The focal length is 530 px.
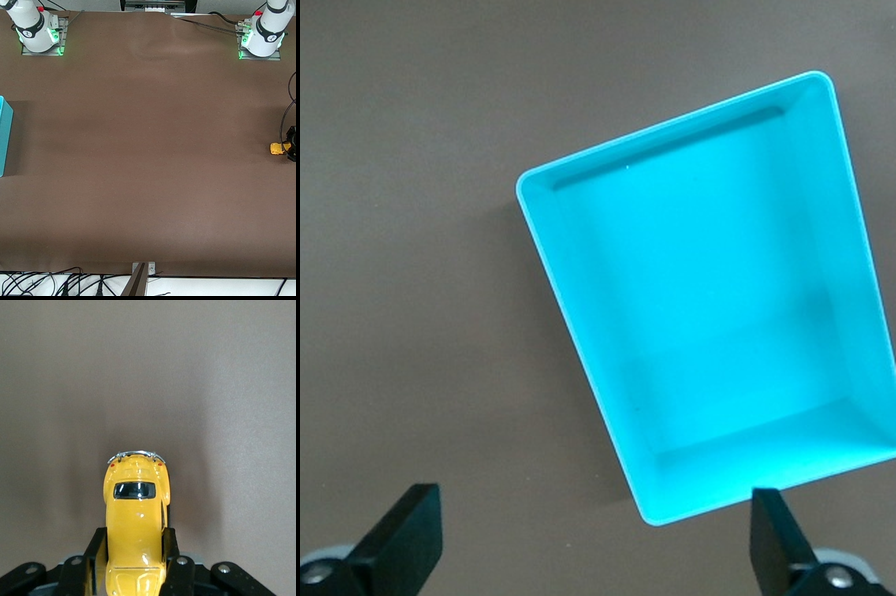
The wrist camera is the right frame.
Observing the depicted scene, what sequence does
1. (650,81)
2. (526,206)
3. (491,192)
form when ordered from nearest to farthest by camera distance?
(526,206) → (650,81) → (491,192)

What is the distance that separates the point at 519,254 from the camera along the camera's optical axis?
51.5 cm

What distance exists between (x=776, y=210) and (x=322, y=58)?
430mm

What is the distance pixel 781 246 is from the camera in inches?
19.33

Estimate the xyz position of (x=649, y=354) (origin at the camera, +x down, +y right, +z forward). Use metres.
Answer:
(0.057, 0.051, 0.525)

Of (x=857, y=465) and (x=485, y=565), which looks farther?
(x=485, y=565)

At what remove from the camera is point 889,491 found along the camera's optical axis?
0.542m

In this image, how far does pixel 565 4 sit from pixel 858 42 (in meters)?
0.258

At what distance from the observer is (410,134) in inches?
19.56

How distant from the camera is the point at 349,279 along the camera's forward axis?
0.532 meters

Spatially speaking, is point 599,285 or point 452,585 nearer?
point 599,285

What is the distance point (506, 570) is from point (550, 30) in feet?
1.837

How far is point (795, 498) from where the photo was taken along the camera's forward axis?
0.552 meters

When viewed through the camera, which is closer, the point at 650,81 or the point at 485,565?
the point at 650,81

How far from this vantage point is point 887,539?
1.821 ft

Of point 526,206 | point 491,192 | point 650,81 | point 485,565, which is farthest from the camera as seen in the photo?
point 485,565

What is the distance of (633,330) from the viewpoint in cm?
52.0

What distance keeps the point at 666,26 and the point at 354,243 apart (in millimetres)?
352

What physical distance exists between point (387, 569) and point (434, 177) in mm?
434

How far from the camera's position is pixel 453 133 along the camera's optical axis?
494mm

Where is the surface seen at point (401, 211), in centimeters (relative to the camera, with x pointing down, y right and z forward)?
(-8.2, -18.4, 51.3)

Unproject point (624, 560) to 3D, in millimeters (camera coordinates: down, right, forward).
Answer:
(293, 30, 583)

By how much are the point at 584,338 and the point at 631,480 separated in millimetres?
128
